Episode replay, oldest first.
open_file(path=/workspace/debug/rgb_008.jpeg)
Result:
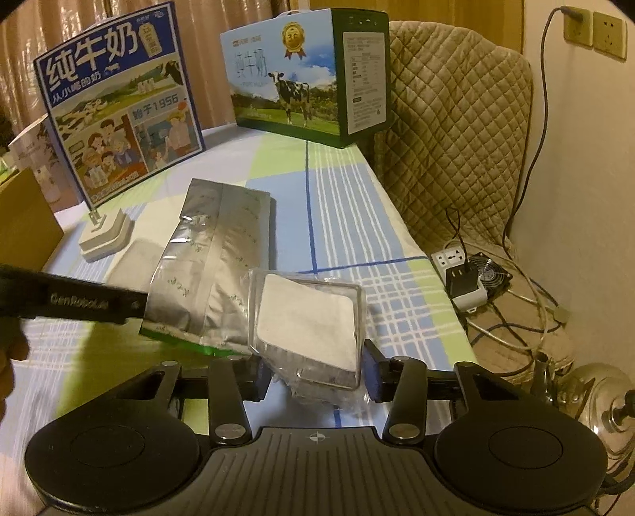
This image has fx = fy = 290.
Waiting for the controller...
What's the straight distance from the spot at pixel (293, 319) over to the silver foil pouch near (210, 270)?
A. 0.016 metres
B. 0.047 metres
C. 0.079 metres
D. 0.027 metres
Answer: C
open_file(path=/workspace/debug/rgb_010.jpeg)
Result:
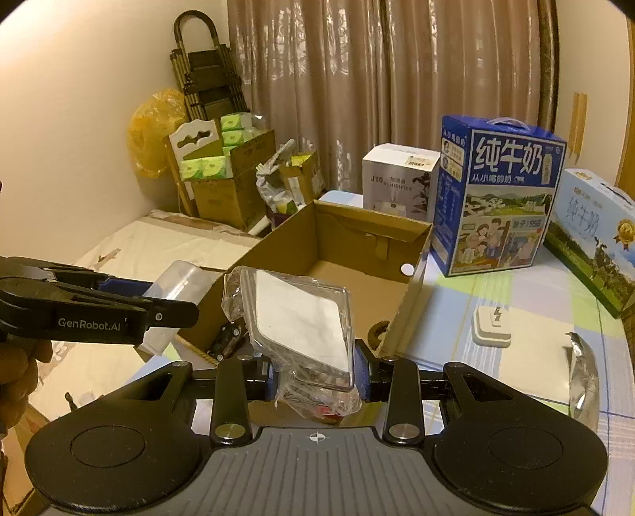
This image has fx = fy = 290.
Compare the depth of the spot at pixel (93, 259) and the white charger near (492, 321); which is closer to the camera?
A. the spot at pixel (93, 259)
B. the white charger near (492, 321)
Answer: B
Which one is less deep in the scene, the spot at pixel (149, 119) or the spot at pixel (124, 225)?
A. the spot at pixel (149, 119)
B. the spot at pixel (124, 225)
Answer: A
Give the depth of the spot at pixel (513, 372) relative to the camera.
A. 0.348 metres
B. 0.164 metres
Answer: A
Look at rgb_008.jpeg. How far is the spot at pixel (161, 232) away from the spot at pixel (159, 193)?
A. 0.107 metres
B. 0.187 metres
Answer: A
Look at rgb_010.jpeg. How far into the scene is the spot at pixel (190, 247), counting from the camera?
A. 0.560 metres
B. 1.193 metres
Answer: B
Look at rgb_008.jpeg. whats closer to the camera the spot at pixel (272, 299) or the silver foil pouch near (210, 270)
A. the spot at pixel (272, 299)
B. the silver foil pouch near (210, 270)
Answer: A
